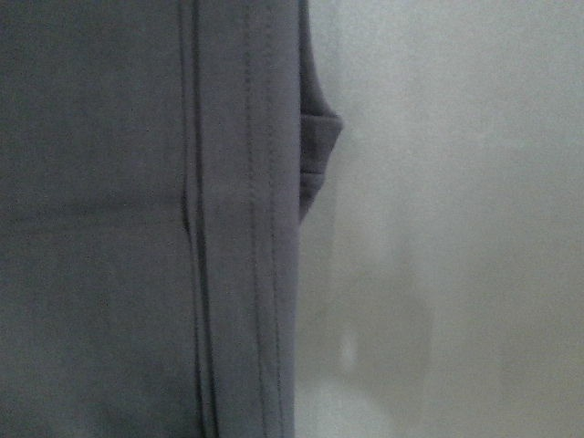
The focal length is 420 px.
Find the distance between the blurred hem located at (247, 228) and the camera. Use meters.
The depth is 0.137 m.
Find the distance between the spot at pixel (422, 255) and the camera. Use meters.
The depth is 0.157 m.
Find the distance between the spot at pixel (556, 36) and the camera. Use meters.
The depth is 0.157 m.
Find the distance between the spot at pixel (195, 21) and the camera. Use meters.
The depth is 0.131 m.
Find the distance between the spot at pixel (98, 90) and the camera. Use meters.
The depth is 0.130 m.
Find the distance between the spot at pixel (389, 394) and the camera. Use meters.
The depth is 0.161 m.
